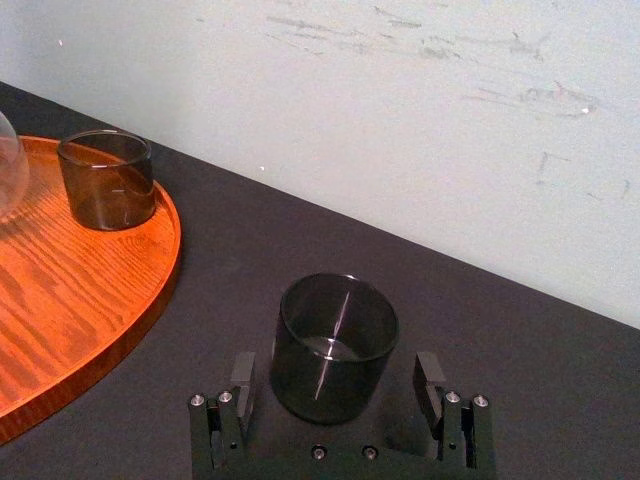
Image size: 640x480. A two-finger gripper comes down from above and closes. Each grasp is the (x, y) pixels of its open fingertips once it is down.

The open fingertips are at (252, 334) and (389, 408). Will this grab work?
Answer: Yes

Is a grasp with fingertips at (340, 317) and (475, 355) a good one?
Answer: No

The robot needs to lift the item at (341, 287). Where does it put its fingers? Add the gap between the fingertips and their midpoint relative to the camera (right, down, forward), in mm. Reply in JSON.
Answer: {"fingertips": [[261, 323], [404, 366]], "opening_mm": 88, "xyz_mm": [6, 59, 234]}

